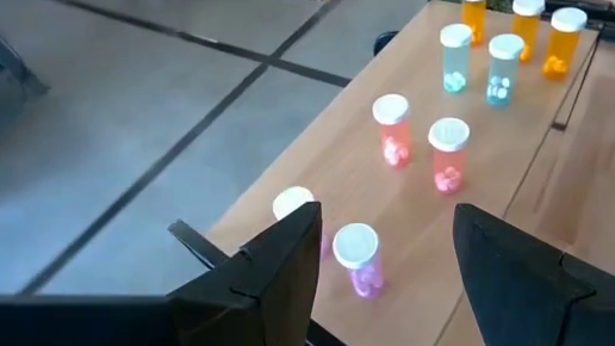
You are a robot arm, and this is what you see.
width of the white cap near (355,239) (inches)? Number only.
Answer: 1.0
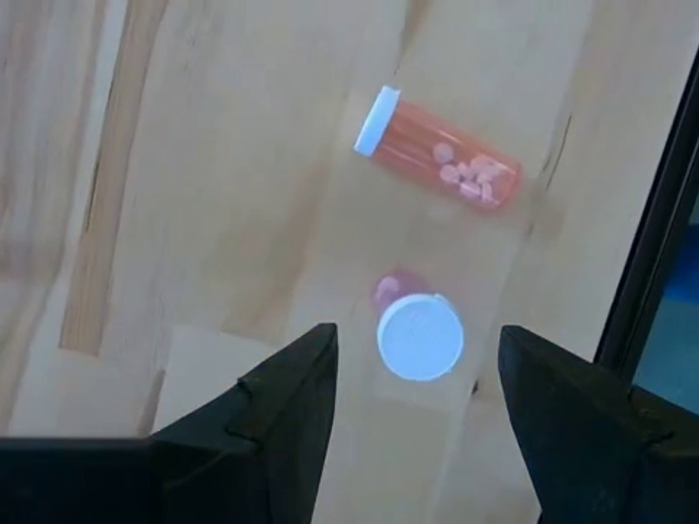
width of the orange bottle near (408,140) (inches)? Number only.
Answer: 1.1
